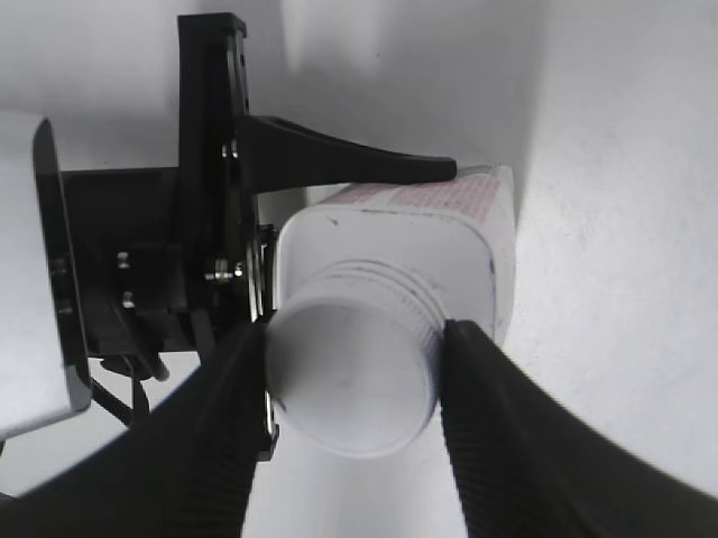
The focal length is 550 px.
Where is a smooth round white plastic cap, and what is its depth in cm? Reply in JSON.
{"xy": [350, 382], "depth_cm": 11.8}
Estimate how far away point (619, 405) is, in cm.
23.2
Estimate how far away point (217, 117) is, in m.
0.187
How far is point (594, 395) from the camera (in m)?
0.234
